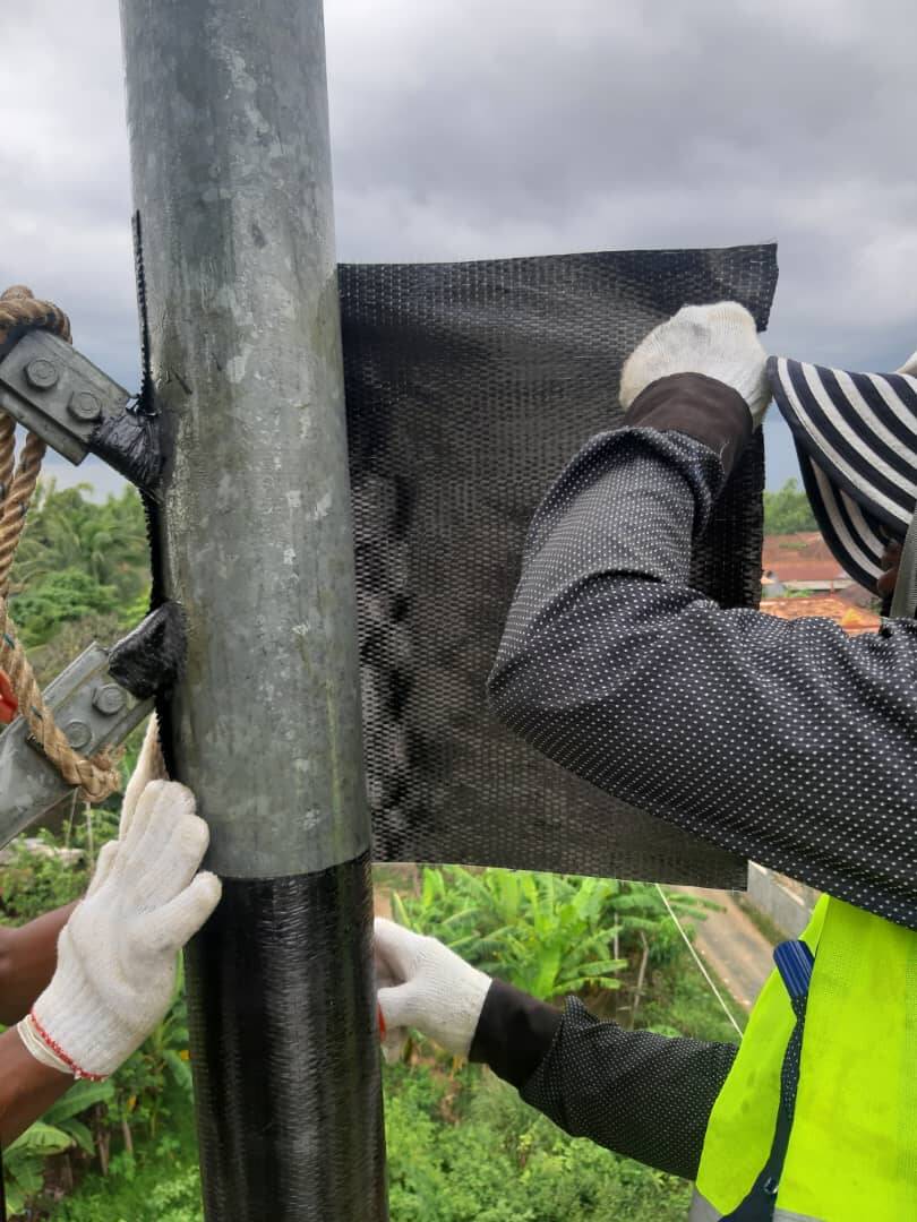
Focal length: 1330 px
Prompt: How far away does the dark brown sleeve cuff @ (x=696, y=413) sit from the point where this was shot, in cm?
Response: 85.4cm

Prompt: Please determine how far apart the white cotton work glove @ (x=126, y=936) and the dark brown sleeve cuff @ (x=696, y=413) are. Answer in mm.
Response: 514mm

